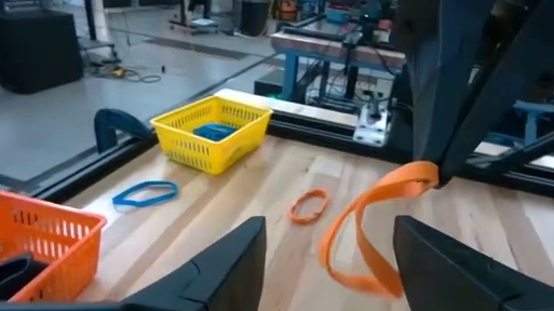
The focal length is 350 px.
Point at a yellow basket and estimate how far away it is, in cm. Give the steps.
Pixel: (203, 153)
Edge pixels: (151, 120), (257, 145)
Size in pixels = √((257 - 151)² + (145 - 120)²) = 109 px
True size ≈ 15.4 cm
Depth = focal length × true size / size in pixels = 350 × 15.4 / 109 = 49.4 cm
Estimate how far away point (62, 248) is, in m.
0.301
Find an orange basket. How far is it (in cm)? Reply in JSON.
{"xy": [9, 224], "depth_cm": 30.2}
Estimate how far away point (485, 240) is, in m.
0.416
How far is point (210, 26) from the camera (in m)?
5.571
